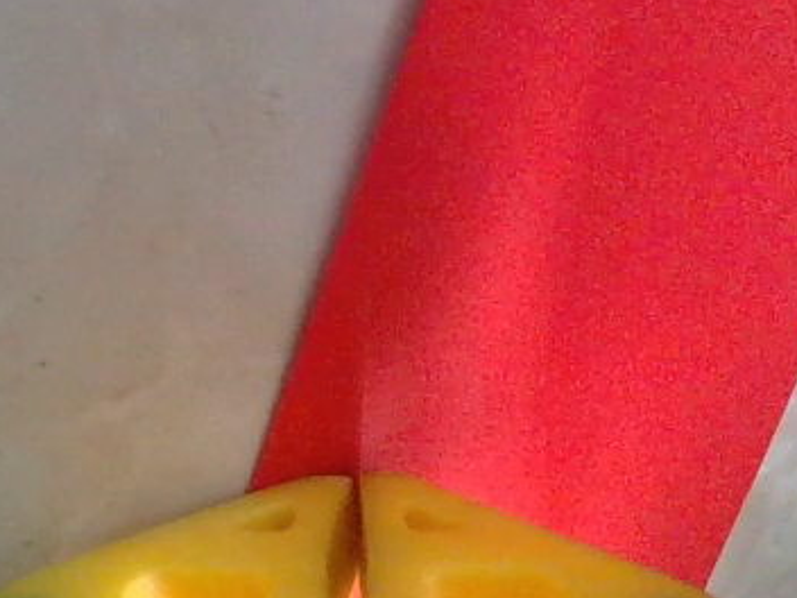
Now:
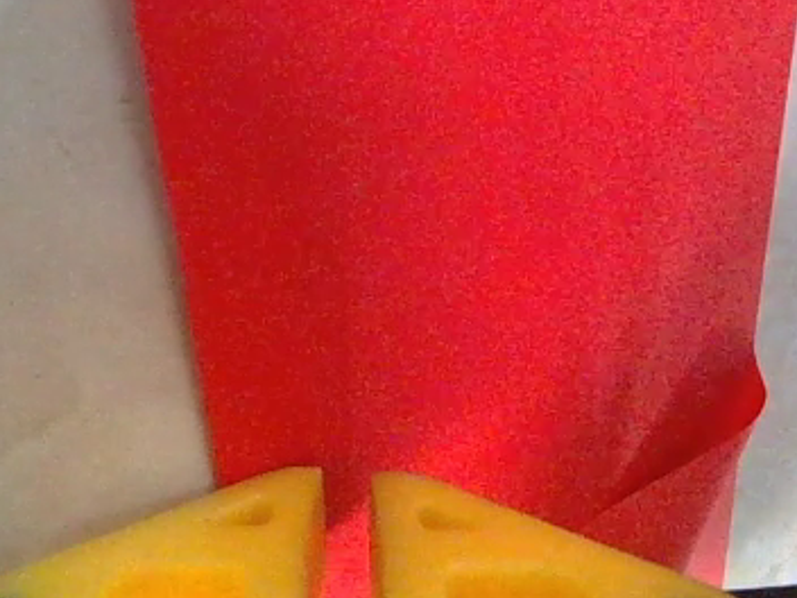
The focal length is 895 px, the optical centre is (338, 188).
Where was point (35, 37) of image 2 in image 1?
[214, 16]
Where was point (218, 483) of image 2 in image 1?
[253, 485]
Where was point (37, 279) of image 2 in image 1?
[156, 244]
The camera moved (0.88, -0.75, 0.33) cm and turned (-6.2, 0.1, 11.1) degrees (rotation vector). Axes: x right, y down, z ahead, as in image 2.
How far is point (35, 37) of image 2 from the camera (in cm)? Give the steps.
Same point in image 1: (214, 16)
Lens distortion: small
Without the rotation = (214, 16) rotated by (6.2, -0.1, -11.1) degrees = (168, -58)
Shift in x = 168 - 35 = 133 px
Pixels from centre = 168 - 338 = -170 px
Depth = (focal length * move right - pixels from centre * move ahead) / shift = (895 * 0.88 - (-170) * 0.33) / 133 = (787.6 - (-56.1)) / 133 = 843.7 / 133 = 6.3 cm
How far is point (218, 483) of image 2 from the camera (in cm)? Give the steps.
Same point in image 1: (253, 485)
Lens distortion: small
Without the rotation = (253, 485) rotated by (6.2, -0.1, -11.1) degrees = (302, 392)
Shift in y = 392 - 483 = -91 px
Pixels from centre = 392 - 188 = 204 px
Depth = (focal length * move down - pixels from centre * move ahead) / shift = (895 * (-0.75) - 204 * 0.33) / (-91) = (-671.25 - 67.32) / (-91) = -738.57 / (-91) = 8.1 cm
